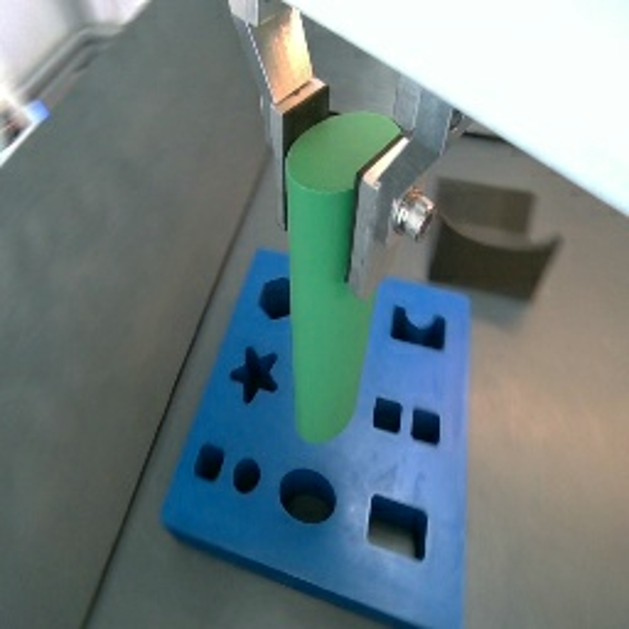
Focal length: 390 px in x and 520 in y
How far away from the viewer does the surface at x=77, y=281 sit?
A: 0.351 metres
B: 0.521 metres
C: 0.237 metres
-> A
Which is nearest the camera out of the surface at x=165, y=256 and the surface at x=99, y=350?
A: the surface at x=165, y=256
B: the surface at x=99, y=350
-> B
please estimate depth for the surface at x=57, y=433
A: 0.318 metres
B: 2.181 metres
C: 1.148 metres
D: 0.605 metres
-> A
